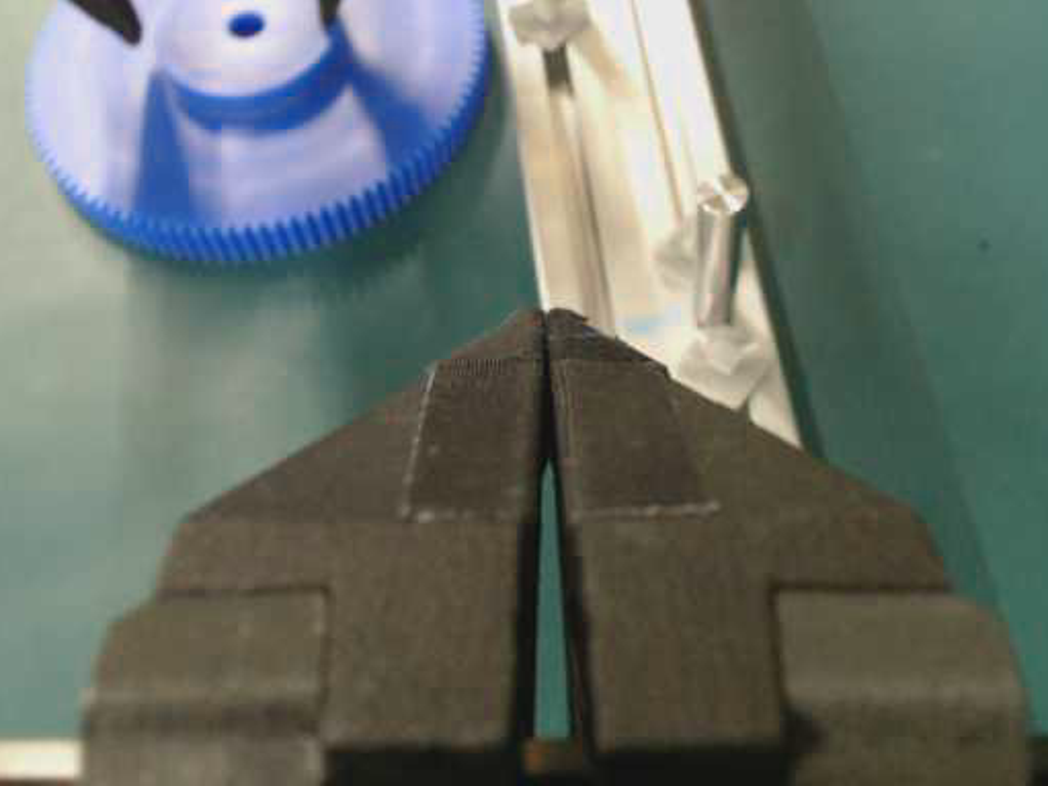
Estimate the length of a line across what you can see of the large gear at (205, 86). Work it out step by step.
Actual size ~ 14.2 cm
Opposite edges: (30, 114), (488, 41)
Size in pixels = sqrt((488 - 30)**2 + (114 - 41)**2) = 464 px
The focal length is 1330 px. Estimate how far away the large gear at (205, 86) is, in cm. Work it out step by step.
Distance from the camera = focal length * actual size / size in pixels = 1330 * 14.2 / 464 = 40.7 cm
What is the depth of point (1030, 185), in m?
0.385
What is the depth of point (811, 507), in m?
0.096
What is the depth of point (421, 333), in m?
0.375
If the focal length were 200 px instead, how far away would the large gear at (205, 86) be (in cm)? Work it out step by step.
Distance from the camera = focal length * actual size / size in pixels = 200 * 14.2 / 464 = 6.1 cm
